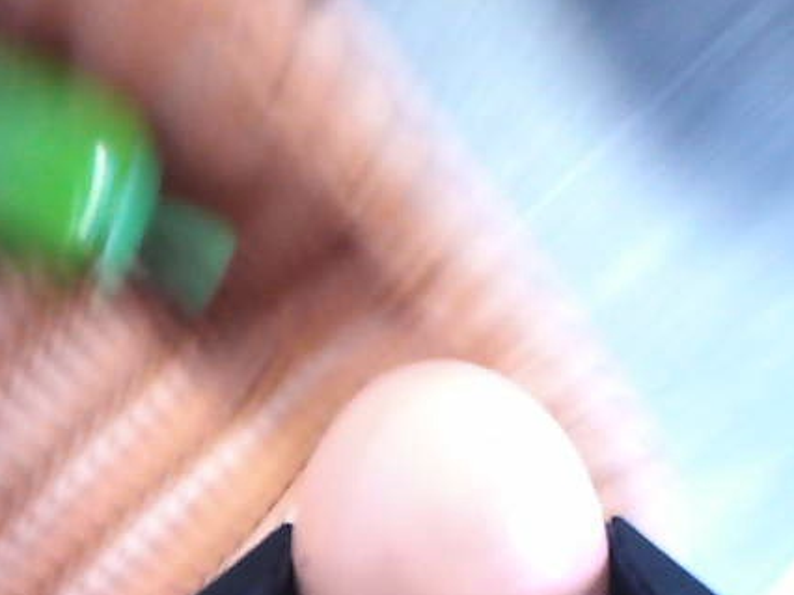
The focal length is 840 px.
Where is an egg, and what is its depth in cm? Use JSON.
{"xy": [453, 562], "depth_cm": 9.0}
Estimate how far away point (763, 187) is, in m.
0.257
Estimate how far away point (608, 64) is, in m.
0.235
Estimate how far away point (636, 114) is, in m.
0.239
